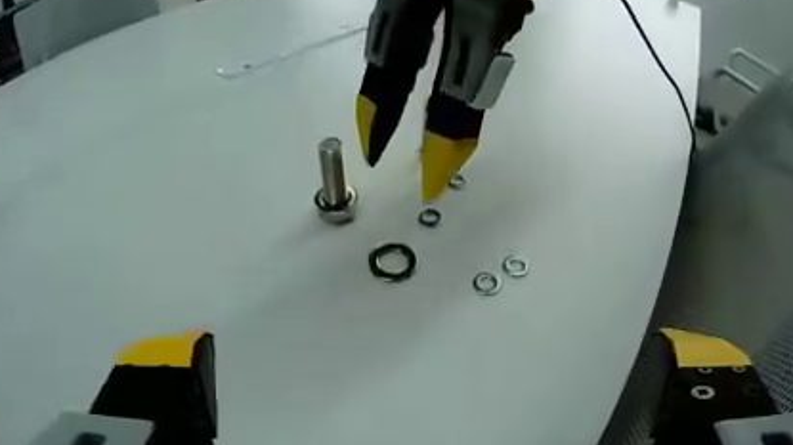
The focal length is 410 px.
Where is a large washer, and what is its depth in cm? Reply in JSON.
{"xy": [394, 258], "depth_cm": 28.6}
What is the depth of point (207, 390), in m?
0.079
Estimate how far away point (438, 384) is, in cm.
20.8
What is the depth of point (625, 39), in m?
0.824
